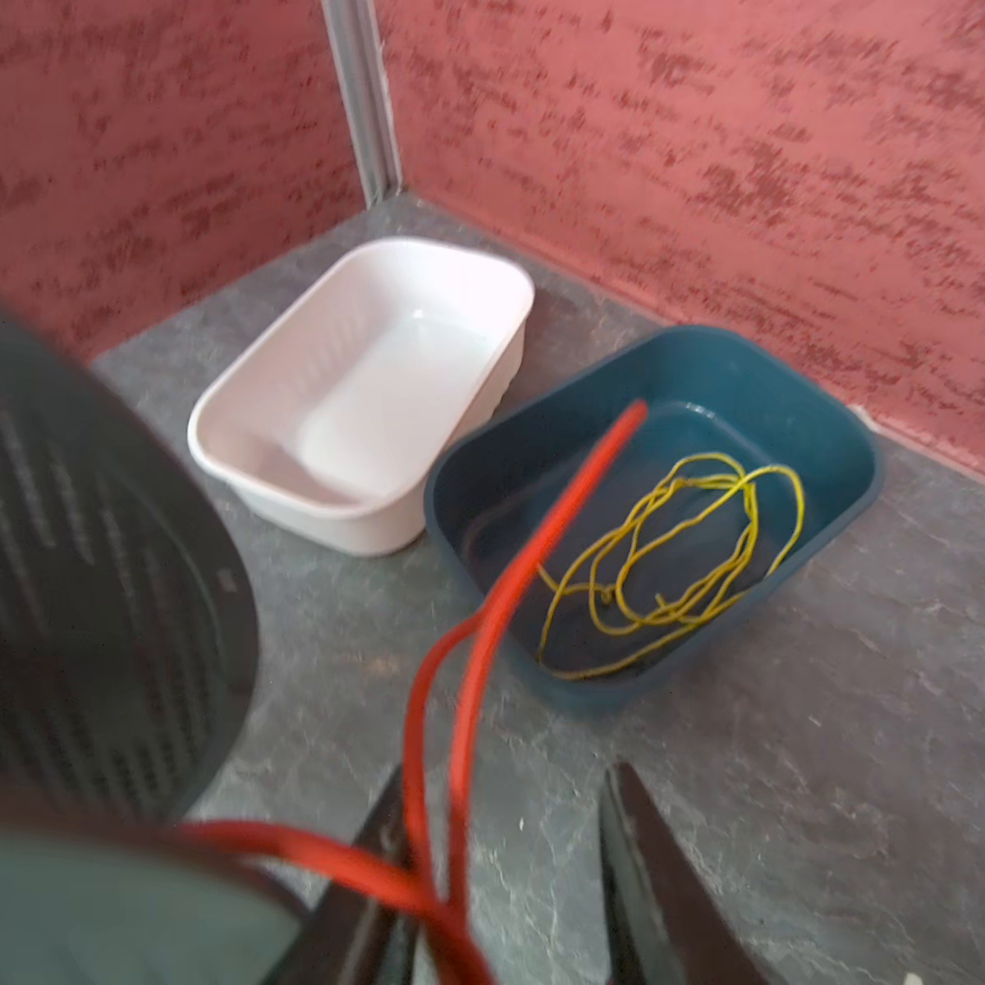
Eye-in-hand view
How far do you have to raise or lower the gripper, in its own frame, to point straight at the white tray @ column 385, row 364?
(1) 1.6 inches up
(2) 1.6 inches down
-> 2
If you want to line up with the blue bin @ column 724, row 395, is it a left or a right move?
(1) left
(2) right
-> 2
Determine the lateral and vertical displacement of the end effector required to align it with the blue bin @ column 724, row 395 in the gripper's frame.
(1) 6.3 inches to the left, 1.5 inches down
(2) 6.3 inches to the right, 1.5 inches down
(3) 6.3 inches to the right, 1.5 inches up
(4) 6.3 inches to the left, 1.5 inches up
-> 2
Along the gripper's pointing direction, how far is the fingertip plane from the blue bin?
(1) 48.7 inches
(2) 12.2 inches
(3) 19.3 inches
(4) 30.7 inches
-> 2
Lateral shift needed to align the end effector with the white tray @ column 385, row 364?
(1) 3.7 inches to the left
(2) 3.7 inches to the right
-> 1
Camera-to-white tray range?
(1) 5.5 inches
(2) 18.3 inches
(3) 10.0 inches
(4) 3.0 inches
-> 2
